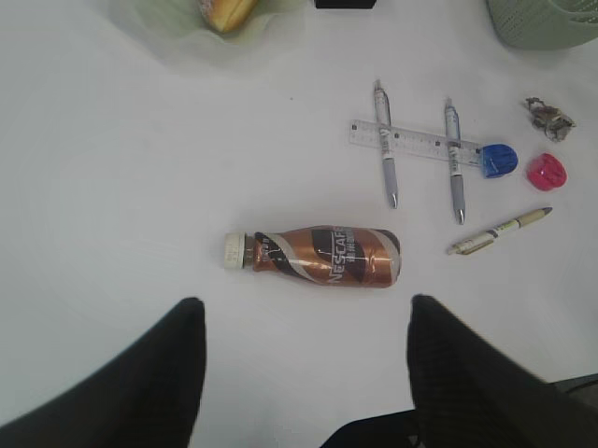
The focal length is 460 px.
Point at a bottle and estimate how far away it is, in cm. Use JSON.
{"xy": [322, 254], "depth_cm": 41.4}
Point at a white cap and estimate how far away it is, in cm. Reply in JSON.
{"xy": [234, 240], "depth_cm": 41.4}
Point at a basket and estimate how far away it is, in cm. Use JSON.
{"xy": [526, 23], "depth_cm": 53.5}
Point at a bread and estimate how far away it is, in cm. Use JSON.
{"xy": [225, 14], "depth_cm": 45.3}
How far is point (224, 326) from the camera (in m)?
0.43
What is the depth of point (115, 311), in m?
0.41
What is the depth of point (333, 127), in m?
0.50
